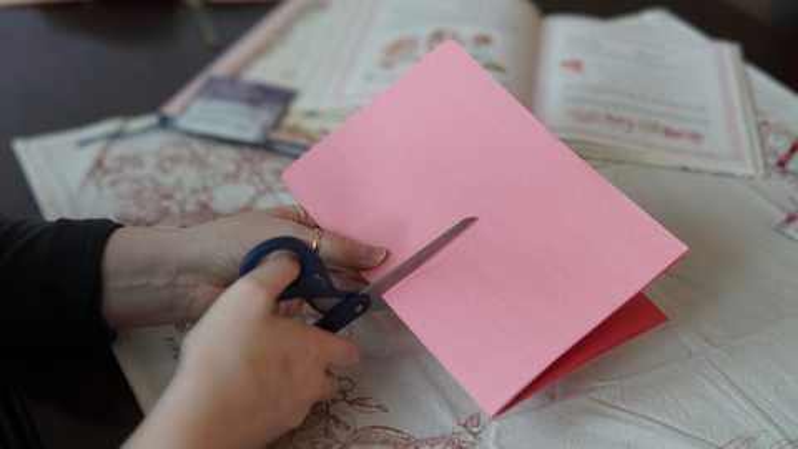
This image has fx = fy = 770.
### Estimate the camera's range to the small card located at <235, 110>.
715 millimetres.

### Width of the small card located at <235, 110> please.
58 millimetres.

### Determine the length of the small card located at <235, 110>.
108 millimetres.

